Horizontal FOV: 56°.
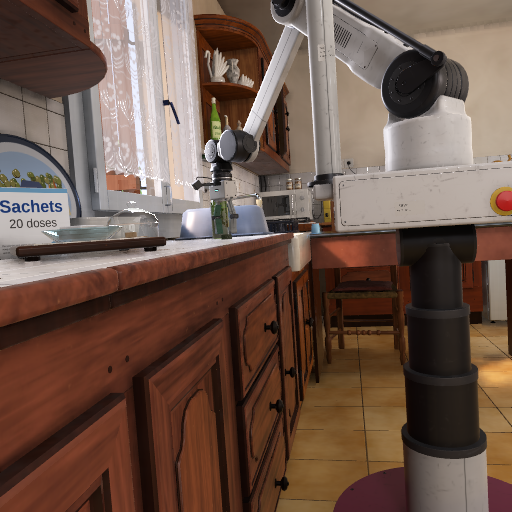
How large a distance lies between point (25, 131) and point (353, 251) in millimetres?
1794

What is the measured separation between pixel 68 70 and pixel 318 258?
1762 mm

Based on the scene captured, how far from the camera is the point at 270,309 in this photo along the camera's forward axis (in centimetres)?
135.6

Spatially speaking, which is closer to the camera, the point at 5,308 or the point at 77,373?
the point at 5,308

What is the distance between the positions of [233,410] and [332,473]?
917 millimetres

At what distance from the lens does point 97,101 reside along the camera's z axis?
61.33 inches

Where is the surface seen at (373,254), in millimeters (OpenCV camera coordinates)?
(637, -8, 2605)

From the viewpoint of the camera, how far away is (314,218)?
4505 mm

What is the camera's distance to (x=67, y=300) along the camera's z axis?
1.265 feet

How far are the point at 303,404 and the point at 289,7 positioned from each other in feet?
5.998

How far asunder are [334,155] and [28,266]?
593mm

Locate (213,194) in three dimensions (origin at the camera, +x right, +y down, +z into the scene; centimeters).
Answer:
(-13.5, -19.5, 152.0)

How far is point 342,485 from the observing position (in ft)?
5.372

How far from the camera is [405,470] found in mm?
993

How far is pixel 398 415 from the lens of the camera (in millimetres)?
2187

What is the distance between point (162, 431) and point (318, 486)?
4.122 ft

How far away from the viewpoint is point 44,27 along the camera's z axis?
92.3cm

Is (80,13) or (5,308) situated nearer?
(5,308)

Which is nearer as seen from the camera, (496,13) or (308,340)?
(308,340)

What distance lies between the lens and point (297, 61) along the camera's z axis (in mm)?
4530

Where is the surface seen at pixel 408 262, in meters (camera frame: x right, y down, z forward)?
(0.301, 0.013, 0.949)

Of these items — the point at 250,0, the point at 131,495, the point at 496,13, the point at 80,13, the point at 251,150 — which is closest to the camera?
the point at 131,495

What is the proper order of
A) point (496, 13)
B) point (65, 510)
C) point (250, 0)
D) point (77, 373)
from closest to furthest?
point (65, 510) < point (77, 373) < point (250, 0) < point (496, 13)
